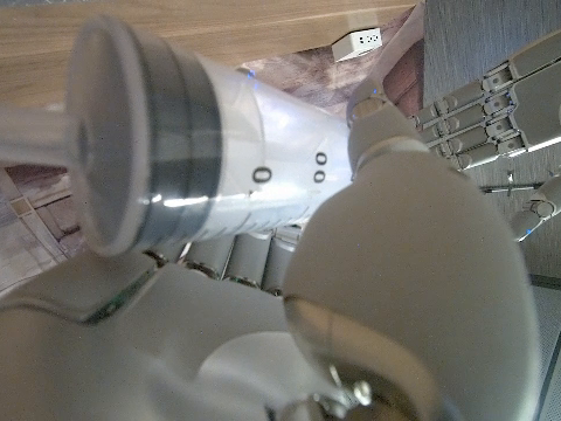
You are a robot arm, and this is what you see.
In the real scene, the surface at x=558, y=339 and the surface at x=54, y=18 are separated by 214.9 centimetres, point to point.
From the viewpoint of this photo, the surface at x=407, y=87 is 92.6 centimetres away.
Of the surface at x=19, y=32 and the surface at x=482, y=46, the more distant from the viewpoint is the surface at x=482, y=46.
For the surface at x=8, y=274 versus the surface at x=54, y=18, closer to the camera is the surface at x=54, y=18.
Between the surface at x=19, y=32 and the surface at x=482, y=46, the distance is 196.7 centimetres.
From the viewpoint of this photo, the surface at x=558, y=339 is 141.1 centimetres away.
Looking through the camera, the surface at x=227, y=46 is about 48.0 centimetres away.
